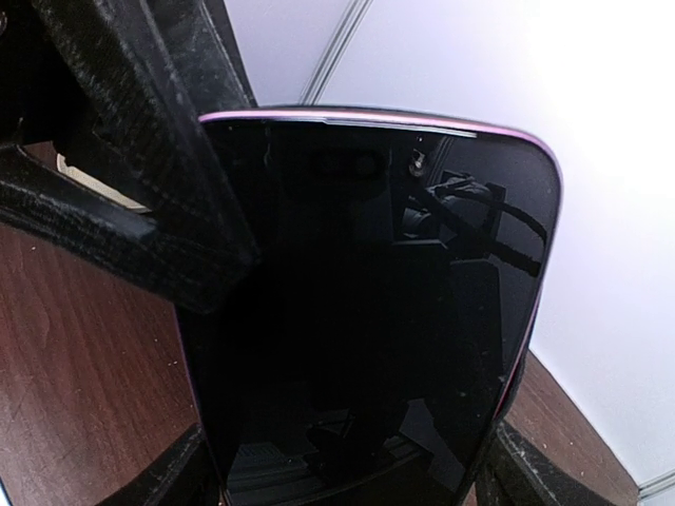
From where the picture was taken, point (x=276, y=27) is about 58.7 cm away.
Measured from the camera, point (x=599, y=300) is 50.7 cm away.
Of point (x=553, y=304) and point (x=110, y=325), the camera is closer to point (x=110, y=325).
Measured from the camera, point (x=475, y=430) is 7.6 cm away.
